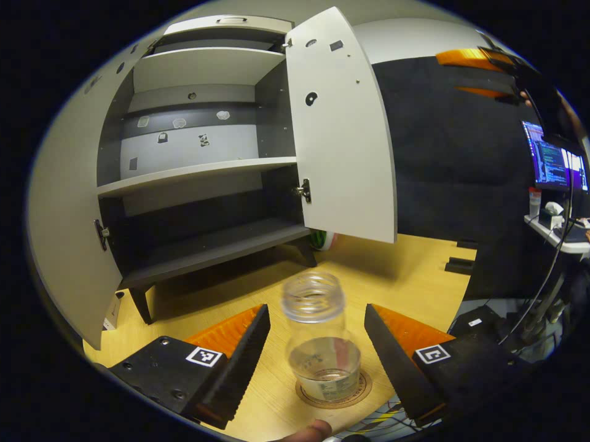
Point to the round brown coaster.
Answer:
[362,393]

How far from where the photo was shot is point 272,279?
1.642 ft

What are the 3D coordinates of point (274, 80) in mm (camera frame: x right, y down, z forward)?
(-81, -511, 472)

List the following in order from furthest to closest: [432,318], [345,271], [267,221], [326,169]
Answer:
[267,221] > [345,271] > [326,169] > [432,318]

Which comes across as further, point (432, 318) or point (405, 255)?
point (405, 255)

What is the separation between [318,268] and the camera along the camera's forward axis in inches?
20.66

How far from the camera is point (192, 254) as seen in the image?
0.403 meters

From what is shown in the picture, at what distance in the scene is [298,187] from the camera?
470 millimetres

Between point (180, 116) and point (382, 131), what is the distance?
614mm

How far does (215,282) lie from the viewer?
502 millimetres

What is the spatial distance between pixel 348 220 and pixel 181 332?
44.3cm

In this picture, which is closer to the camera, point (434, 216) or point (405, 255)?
point (405, 255)

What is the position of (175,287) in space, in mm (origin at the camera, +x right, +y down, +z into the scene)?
(-366, 223, 482)

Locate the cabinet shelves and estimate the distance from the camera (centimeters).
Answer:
[199, 172], 34.3 centimeters

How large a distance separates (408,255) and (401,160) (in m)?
0.740

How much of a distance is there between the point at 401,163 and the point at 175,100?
1141mm

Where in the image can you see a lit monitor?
(555, 166)

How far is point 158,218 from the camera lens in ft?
1.614

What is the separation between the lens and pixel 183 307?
384 millimetres

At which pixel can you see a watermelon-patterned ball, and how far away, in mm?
(326, 241), 621 mm

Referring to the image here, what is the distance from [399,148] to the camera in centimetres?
93.6
